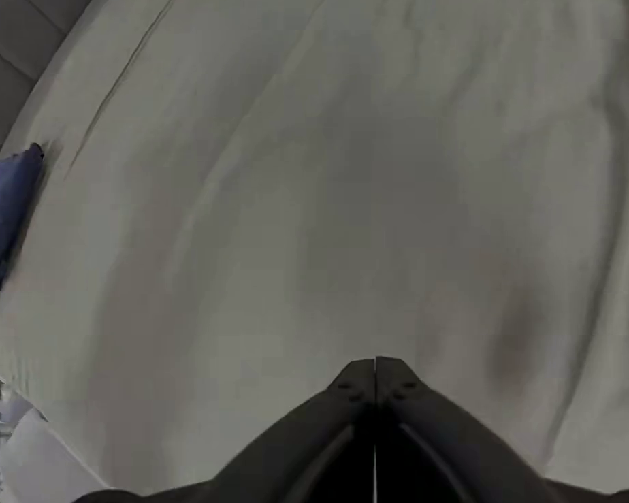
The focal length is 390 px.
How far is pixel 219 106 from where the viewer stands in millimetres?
266

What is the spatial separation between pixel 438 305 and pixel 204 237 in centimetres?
14.4

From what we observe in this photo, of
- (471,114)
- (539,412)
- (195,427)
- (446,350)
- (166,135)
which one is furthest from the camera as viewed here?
(166,135)

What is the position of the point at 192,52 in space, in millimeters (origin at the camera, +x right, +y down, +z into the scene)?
(-119, -180, 319)

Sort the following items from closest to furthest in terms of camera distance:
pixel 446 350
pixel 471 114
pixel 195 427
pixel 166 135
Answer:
pixel 446 350 → pixel 471 114 → pixel 195 427 → pixel 166 135

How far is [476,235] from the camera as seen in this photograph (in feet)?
0.499

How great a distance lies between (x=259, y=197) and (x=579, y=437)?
7.67 inches

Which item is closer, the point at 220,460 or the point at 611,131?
the point at 611,131

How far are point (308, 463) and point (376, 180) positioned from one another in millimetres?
142

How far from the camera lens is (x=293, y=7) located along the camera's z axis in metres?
0.269

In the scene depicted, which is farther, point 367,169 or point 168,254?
point 168,254

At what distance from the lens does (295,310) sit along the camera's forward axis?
0.607 feet

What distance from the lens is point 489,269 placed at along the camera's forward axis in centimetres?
14.6

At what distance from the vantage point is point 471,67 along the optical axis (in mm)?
175

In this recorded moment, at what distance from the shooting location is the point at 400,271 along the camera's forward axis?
0.540 feet

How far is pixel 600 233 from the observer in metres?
0.125

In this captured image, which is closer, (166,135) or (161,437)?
(161,437)

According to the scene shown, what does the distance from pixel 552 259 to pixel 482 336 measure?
0.042 m

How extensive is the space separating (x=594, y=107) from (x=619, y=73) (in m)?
0.027

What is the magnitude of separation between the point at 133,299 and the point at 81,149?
0.237 m

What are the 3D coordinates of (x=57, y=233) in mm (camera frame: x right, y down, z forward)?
(-261, -10, 341)

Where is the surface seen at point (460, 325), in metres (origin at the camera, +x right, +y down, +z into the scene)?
(0.057, 0.030, 0.146)

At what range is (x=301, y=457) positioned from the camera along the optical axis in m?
0.066
